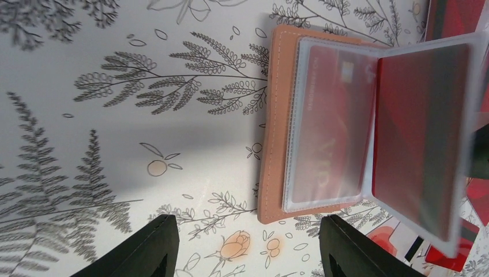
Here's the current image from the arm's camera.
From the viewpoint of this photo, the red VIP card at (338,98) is 14 centimeters away.
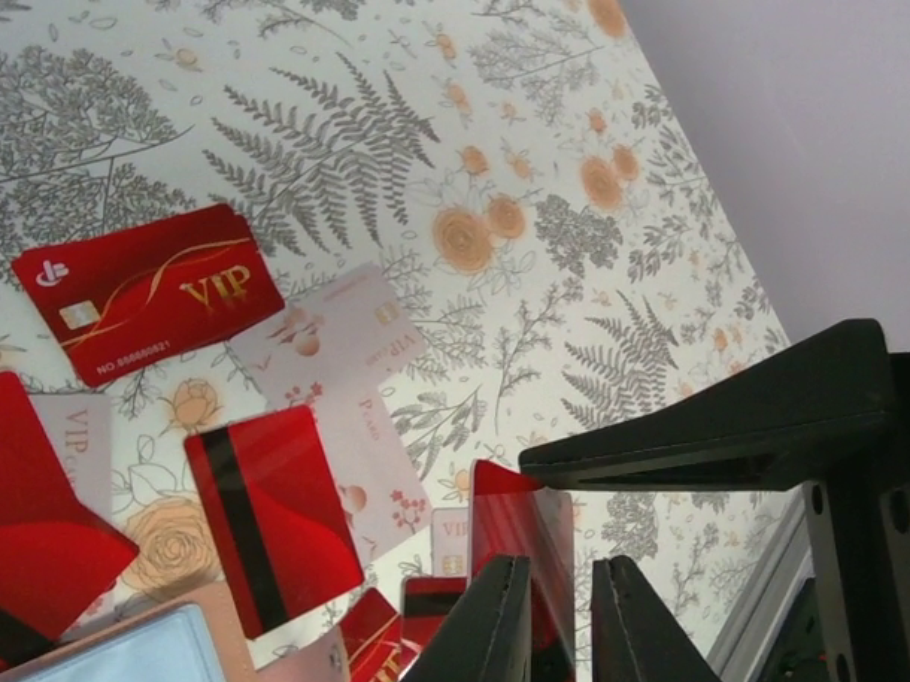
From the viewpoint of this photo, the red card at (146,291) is 26 centimeters away.
